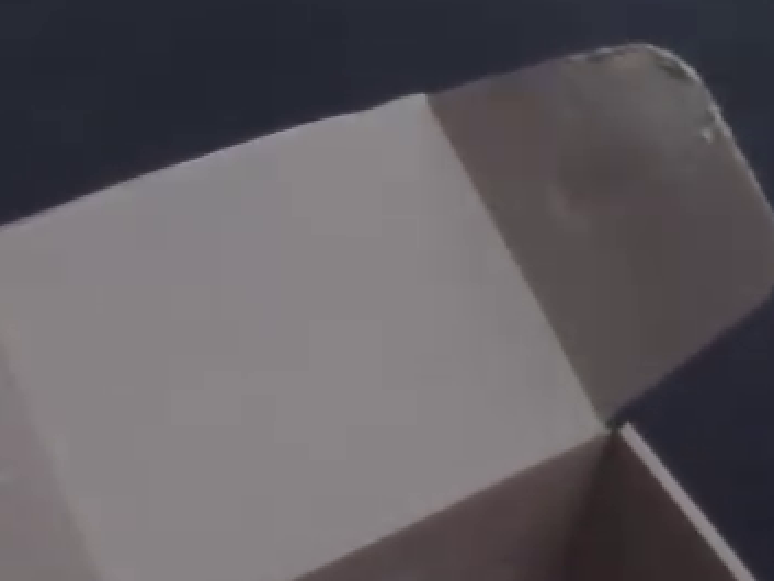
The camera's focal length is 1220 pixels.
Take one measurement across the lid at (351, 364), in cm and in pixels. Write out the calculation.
Physical size ≈ 12.6 cm
Endpoints: (248, 143), (423, 517)
Size in pixels = √((423 − 248)² + (517 − 143)²) = 413 px
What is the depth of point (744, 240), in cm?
31.5
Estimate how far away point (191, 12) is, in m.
0.653
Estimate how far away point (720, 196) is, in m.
0.319
